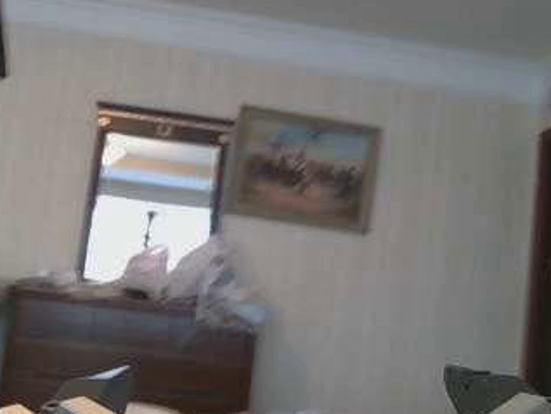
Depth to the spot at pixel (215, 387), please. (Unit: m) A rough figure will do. Roughly 3.15 meters.
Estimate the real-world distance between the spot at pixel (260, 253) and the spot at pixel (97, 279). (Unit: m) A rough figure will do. Roughly 0.88 meters.
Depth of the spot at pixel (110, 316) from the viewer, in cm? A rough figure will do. Roughly 312 centimeters.
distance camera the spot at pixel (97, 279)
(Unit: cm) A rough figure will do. Roughly 351 centimeters.
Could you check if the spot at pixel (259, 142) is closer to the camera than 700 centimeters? Yes.
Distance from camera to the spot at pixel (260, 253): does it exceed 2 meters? Yes.
